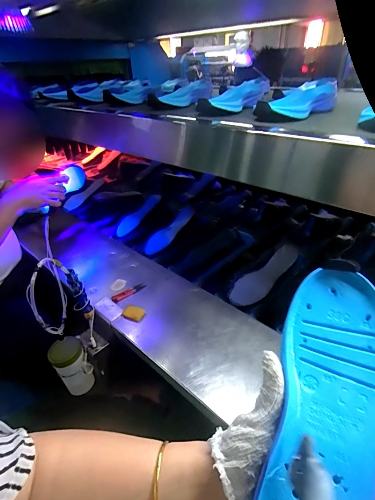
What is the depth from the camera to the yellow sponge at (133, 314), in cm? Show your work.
Edge pixels: (123, 310), (144, 317)
Physical span across the line of sight ≈ 5.6 cm
Span in the image = sqrt((144 - 123)^2 + (317 - 310)^2) = 22 px
Focal length ≈ 290 px
Depth = focal length * physical span / span in the image = 290 * 5.6 / 22 = 73.8 cm
